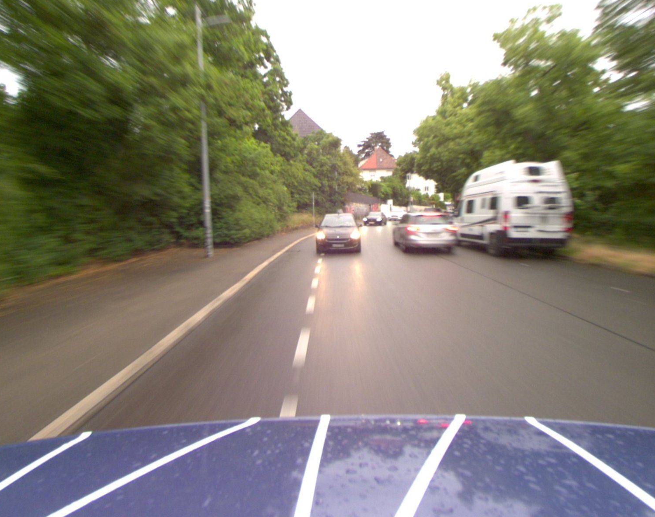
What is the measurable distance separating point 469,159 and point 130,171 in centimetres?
1692

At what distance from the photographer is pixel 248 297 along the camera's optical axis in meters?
8.03

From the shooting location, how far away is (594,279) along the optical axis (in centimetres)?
934

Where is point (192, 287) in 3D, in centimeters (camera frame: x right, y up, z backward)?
(-294, -59, -875)

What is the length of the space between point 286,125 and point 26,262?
26696 mm

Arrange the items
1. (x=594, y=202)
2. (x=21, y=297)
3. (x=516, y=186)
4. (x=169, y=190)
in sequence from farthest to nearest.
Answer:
(x=594, y=202) → (x=169, y=190) → (x=516, y=186) → (x=21, y=297)

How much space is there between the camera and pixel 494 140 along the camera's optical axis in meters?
18.1

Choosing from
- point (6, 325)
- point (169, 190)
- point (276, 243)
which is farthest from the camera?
point (276, 243)

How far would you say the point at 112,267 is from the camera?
38.8 feet

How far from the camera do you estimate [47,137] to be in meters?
9.53

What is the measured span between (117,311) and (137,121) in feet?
16.0

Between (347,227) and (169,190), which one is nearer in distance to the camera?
(169,190)

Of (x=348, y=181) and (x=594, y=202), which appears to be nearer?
(x=594, y=202)

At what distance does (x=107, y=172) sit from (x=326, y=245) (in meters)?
7.30

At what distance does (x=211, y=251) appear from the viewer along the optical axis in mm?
15991

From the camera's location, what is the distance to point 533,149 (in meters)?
15.3

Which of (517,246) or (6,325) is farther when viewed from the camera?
(517,246)

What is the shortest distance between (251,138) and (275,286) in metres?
22.1

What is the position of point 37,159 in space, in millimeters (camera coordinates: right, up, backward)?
(-7198, 2482, -9652)

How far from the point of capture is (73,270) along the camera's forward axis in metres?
10.3

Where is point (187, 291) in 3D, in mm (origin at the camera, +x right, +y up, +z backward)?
(-2885, -658, -8334)

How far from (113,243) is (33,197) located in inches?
99.8

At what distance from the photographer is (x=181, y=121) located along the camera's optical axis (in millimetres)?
9452
